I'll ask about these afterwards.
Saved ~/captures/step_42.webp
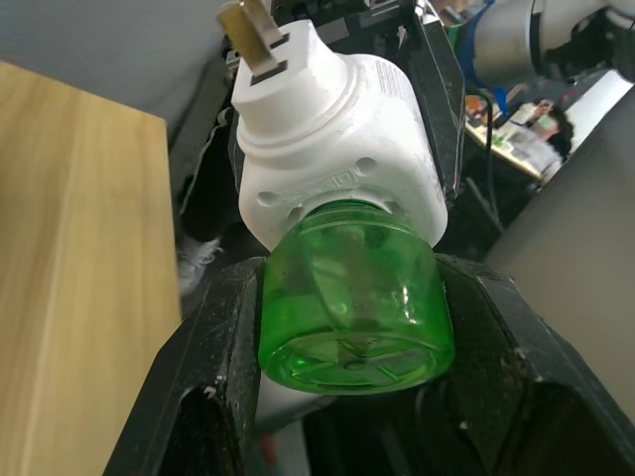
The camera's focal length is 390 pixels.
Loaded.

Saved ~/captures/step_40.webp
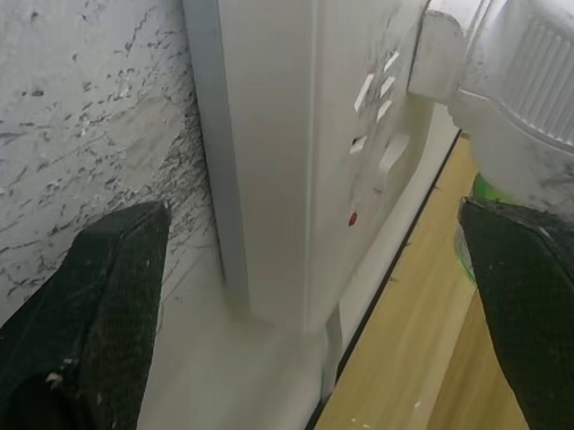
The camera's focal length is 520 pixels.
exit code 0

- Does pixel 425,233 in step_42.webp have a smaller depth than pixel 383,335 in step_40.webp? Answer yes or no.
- yes
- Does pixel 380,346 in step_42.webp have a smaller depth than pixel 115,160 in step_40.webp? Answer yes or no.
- yes
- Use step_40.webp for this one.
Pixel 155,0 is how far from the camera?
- 8.8 centimetres
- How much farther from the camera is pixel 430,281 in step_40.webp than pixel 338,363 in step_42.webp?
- 27.7 centimetres
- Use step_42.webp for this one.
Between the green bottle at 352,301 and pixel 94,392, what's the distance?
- 26.7 centimetres
